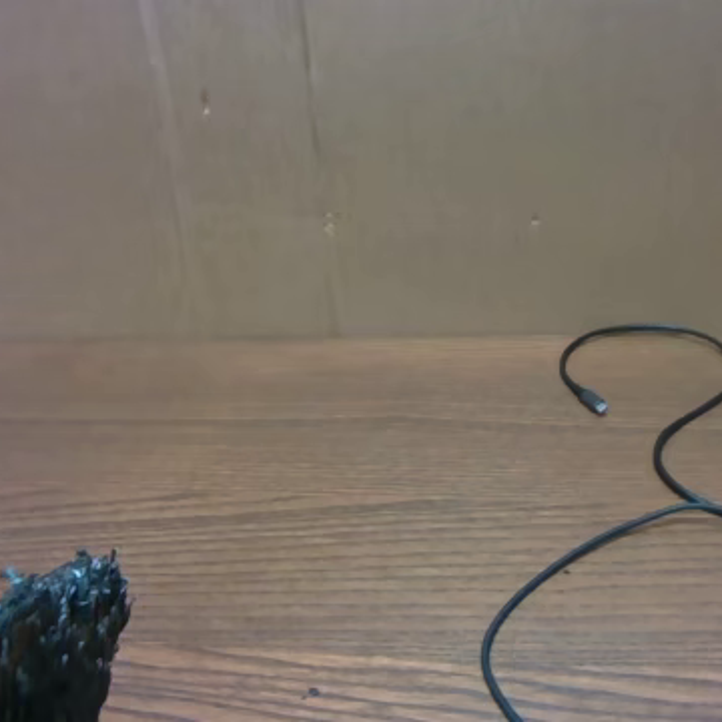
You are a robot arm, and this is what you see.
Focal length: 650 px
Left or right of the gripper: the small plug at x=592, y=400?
right

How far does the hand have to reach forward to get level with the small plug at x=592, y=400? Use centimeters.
37.7

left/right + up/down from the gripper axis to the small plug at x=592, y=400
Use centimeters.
right 11.2 and down 16.9

